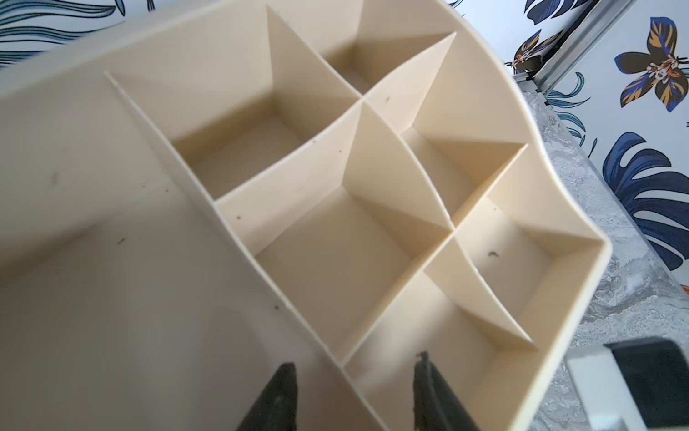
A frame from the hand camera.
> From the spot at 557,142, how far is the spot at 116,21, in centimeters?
About 59.3 centimeters
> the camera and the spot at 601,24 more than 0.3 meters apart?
Yes
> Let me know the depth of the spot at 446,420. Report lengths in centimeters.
About 7.3 centimeters
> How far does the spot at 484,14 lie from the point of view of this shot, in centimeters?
About 41.1 centimeters
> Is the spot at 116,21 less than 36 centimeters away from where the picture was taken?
Yes
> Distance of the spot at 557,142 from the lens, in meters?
About 0.492 meters
